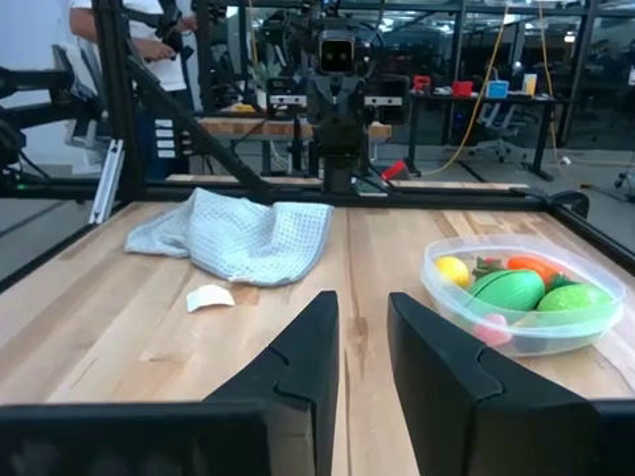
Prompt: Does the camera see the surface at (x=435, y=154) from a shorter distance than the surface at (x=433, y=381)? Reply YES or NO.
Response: NO.

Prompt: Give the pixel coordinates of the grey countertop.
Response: No grey countertop in this image.

